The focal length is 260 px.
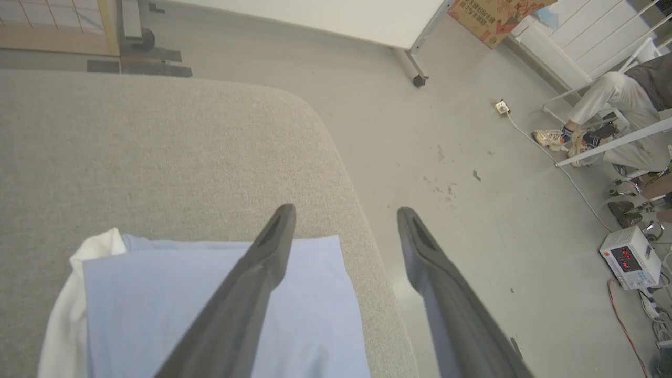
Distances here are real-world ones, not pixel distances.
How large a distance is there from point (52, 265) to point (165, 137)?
0.144 meters

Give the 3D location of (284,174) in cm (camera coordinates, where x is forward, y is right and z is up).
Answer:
(31.7, -6.3, 1.7)

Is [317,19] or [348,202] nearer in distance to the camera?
[348,202]

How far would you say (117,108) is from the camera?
260mm

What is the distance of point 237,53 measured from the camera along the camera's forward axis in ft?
2.757

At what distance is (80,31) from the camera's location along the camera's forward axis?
55.3 centimetres

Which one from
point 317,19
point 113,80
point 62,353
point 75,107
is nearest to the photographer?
point 62,353

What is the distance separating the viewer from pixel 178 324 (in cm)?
20.4

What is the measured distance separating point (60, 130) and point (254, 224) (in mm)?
196

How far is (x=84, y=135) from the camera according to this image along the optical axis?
0.233m

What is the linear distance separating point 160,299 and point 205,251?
0.050 m

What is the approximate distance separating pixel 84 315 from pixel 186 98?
23.5cm

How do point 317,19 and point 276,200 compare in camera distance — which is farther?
point 317,19

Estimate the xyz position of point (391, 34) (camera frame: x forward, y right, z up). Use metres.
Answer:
(1.126, 0.242, 0.675)

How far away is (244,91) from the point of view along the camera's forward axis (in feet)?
1.151

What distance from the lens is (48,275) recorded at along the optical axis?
0.588 feet

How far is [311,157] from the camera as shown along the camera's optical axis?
0.347 m
